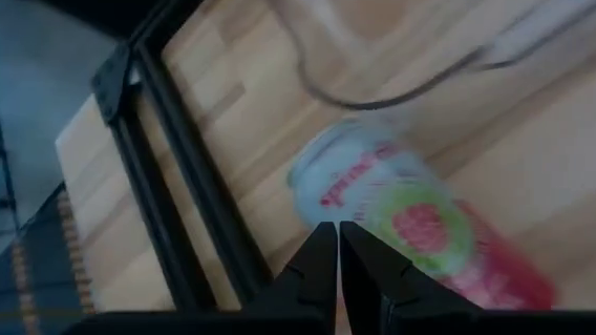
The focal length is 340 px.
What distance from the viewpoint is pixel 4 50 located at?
2.40 metres

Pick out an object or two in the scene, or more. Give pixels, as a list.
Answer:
- toppled red can [404,213]

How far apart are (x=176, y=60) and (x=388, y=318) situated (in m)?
0.31

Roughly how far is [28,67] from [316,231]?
2848mm

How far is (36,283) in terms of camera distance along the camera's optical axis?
164.5 cm

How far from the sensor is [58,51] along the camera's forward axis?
208.3cm

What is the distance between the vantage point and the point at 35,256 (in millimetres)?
1684

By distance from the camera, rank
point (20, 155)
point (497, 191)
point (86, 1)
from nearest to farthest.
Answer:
point (497, 191)
point (86, 1)
point (20, 155)

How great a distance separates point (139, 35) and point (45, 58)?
2.38m

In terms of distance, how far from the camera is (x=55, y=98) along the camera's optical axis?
2.03 meters

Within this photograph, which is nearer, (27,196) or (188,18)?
(188,18)

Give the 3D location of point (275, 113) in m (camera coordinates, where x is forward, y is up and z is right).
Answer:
(0.251, 0.039, -0.016)

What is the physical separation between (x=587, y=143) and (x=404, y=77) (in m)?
0.10

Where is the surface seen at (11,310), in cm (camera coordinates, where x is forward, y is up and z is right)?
(172.6, -73.6, -148.0)

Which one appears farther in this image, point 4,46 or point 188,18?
point 4,46

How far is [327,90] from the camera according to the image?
23.3cm

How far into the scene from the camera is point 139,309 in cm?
28.7

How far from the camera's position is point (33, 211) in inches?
70.90
